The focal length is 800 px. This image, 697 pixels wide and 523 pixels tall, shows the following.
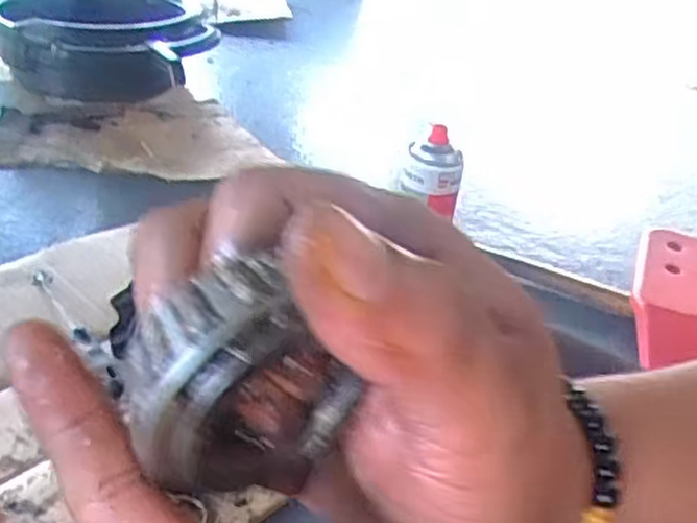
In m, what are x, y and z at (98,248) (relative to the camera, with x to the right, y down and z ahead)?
(-0.300, -0.015, 0.952)

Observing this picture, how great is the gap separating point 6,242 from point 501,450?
0.947m

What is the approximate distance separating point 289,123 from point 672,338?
2.562 feet

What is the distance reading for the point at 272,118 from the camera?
137.8cm

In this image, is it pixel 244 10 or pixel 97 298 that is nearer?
pixel 97 298

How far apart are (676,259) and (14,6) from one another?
1.141m

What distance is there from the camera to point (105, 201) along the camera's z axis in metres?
1.074

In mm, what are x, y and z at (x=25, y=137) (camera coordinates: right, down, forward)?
(-507, -195, 1240)

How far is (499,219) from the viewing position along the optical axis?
1.188 meters

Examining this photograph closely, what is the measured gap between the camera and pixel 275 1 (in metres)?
2.072

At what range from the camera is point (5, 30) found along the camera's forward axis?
1.300 meters

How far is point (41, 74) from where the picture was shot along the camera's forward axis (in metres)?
1.327

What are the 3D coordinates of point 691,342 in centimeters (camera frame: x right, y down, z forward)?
(35.2, 8.4, 83.4)

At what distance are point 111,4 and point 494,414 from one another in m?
1.519

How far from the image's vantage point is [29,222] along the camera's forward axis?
3.363 ft

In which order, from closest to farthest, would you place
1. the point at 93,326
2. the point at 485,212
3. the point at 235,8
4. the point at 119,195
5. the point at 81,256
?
the point at 93,326, the point at 81,256, the point at 119,195, the point at 485,212, the point at 235,8

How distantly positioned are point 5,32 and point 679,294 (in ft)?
3.610

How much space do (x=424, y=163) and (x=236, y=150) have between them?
47.4cm

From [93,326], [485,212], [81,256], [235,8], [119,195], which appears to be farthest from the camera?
[235,8]

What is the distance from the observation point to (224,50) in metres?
1.635

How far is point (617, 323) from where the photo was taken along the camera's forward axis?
0.997 meters

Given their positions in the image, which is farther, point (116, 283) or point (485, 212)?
point (485, 212)

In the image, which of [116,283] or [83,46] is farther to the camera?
[83,46]
